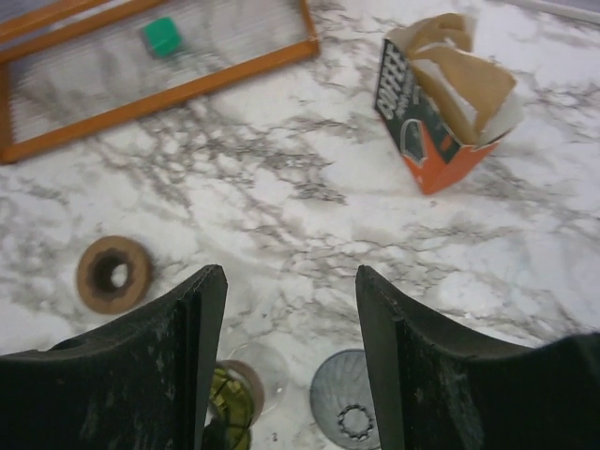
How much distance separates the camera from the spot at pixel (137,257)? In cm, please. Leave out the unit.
45.9
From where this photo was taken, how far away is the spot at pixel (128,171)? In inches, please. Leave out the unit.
20.3
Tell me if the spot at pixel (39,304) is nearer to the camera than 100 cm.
yes
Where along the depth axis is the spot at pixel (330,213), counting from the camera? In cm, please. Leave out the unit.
45.7
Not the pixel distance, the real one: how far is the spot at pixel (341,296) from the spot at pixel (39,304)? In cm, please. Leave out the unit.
41.4
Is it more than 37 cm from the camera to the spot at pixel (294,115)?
yes
